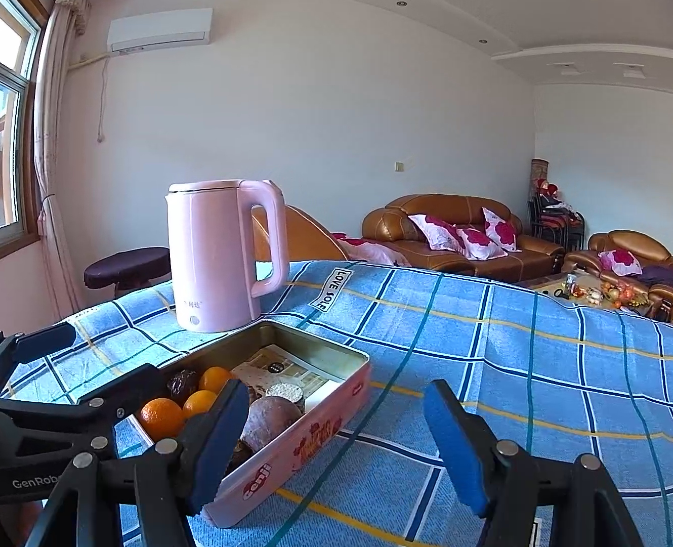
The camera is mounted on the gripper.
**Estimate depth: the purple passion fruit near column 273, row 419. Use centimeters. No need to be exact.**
~20 cm

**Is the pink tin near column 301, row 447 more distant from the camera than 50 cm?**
nope

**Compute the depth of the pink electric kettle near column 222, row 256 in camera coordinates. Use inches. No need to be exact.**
~16 in

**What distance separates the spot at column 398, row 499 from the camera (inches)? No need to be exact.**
~7 in

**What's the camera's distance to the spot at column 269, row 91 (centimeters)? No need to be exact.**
~210 cm

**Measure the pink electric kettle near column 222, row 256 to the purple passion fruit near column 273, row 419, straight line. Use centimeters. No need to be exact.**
~27 cm

